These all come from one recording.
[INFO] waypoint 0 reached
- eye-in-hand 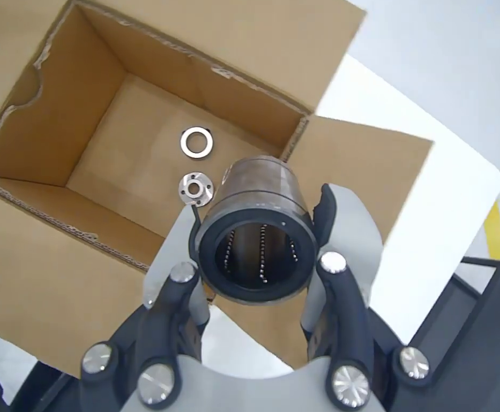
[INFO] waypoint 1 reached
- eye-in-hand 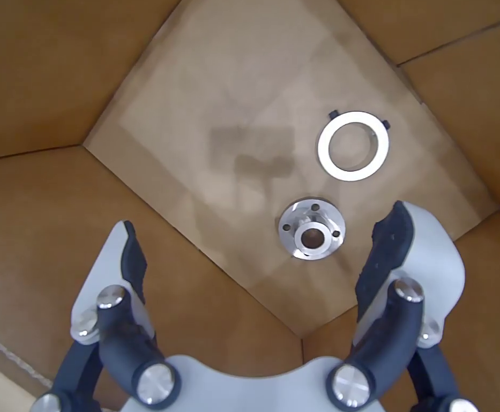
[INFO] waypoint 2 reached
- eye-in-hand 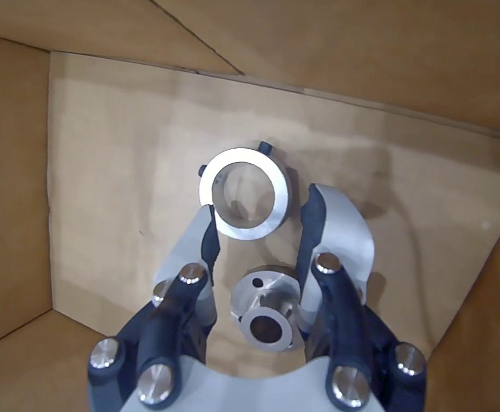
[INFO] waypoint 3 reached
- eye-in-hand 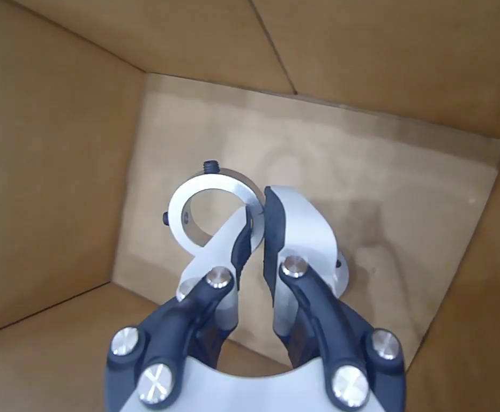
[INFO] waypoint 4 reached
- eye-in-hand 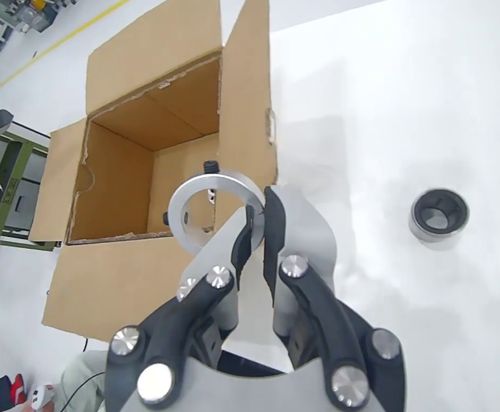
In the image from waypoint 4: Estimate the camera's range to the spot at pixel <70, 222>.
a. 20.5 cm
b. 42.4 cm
b
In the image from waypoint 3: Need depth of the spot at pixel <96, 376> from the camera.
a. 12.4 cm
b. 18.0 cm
b
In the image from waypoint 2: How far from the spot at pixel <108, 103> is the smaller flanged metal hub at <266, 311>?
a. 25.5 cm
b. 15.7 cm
b
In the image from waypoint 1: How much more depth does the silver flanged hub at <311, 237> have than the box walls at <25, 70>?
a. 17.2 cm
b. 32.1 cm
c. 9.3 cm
c
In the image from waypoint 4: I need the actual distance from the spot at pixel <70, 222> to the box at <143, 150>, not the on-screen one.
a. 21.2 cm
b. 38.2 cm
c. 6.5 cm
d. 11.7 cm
a
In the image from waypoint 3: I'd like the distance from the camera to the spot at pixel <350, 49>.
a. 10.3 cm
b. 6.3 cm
a
